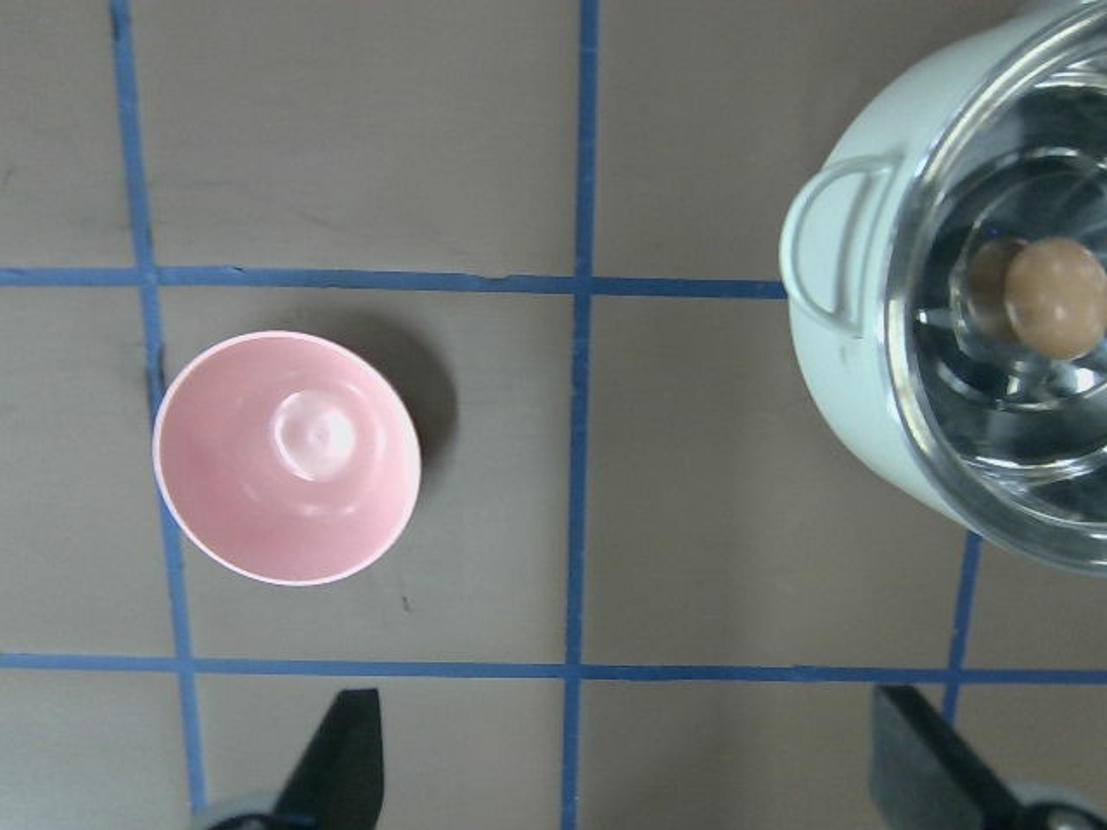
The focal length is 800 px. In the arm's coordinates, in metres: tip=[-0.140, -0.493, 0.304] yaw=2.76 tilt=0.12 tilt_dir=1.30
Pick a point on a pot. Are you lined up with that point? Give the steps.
Pot: pixel (896, 362)
Where the gripper would land: (573, 400)
Gap right in the picture ≈ 0.129 m
Gap up in the picture ≈ 0.041 m
Picture right, in the arm's axes = (cos(yaw), sin(yaw)) = (cos(2.76), sin(2.76)) = (-0.928, 0.372)
Picture up, in the arm's axes = (-sin(yaw), cos(yaw)) = (-0.372, -0.928)
Move = gap right * picture right + gap up * picture up = 0.129 * (-0.928, 0.372) + 0.041 * (-0.372, -0.928) = (-0.135, 0.010) m
New position = tip + move = (-0.140, -0.493) + (-0.135, 0.010) = (-0.275, -0.483) m
Distance to move = sqrt((-0.135)^2 + 0.010^2) = 0.135 m
Lined up (within 0.02 m)? 0.135 >= 0.02, so no
